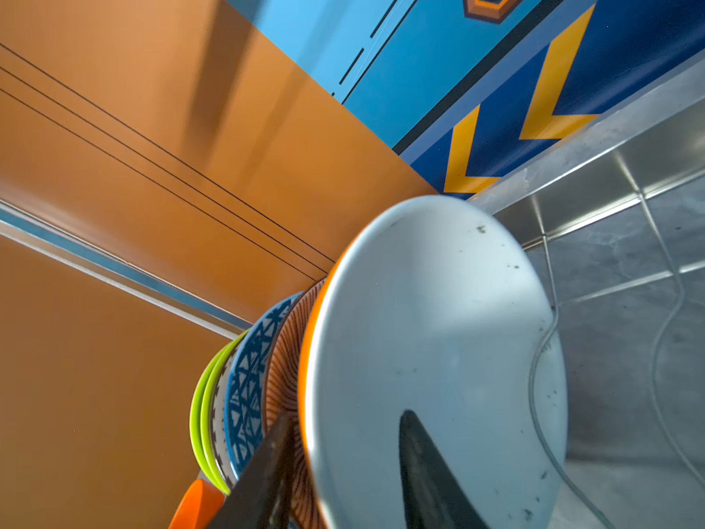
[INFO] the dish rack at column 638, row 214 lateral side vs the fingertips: Right.
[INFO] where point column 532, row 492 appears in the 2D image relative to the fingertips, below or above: Below.
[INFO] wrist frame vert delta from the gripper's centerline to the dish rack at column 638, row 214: 3.6 centimetres up.
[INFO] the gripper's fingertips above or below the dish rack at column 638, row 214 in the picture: Below.
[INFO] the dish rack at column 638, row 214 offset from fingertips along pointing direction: 9.2 centimetres.
